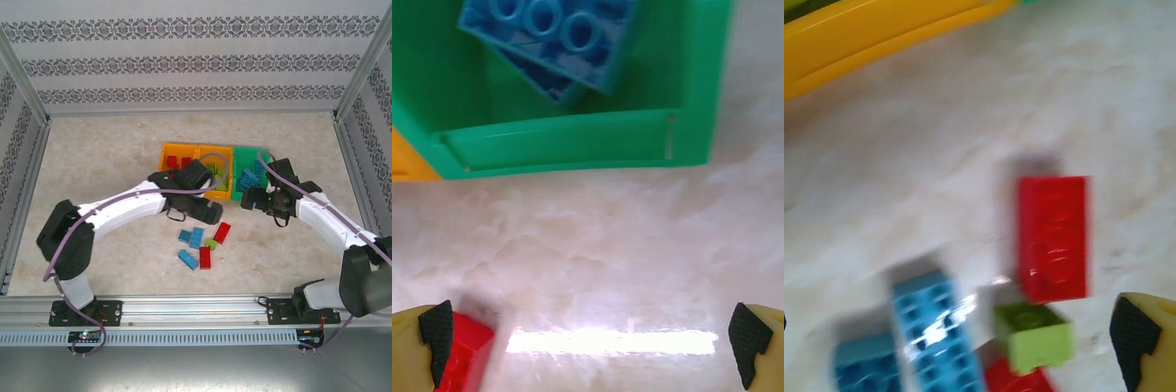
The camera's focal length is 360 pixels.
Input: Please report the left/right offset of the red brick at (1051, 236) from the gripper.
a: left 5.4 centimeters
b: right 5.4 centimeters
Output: b
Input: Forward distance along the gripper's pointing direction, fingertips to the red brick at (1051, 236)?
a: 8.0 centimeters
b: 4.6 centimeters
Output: a
